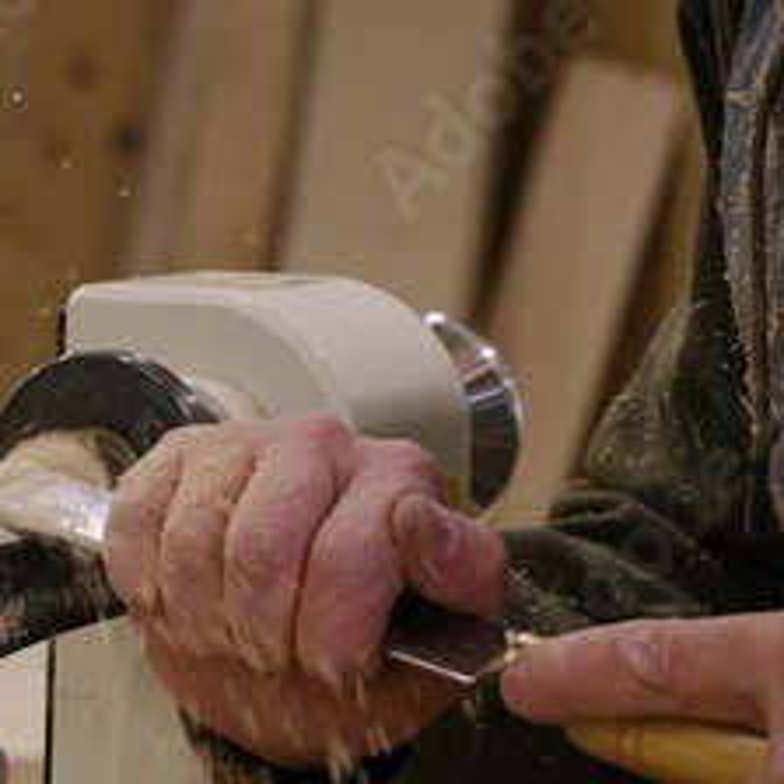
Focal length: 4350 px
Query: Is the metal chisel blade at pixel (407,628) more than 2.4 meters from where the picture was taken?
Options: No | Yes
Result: No
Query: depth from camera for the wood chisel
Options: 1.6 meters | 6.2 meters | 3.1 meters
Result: 1.6 meters
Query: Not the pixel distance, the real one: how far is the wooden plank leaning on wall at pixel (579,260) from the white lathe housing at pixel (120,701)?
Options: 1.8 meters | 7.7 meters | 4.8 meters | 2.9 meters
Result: 1.8 meters
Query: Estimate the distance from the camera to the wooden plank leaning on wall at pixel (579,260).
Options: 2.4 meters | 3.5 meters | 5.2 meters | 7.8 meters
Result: 3.5 meters
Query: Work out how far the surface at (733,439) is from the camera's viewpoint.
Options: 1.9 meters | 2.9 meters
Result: 1.9 meters
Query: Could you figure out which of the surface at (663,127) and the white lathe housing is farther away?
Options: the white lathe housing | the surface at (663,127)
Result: the surface at (663,127)
